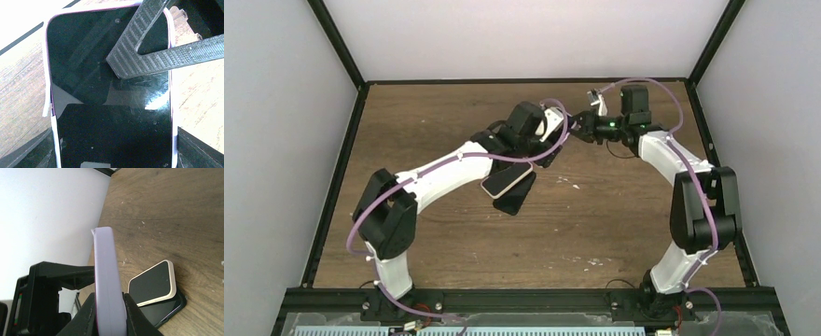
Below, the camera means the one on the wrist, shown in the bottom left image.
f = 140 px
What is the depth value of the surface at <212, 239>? The surface at <212, 239> sits 22.4 centimeters from the camera.
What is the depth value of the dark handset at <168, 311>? The dark handset at <168, 311> sits 25.6 centimeters from the camera.
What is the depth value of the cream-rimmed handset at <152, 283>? The cream-rimmed handset at <152, 283> sits 28.6 centimeters from the camera.
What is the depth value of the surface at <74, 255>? The surface at <74, 255> sits 78.9 centimeters from the camera.
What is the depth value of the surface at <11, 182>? The surface at <11, 182> sits 59.9 centimeters from the camera.
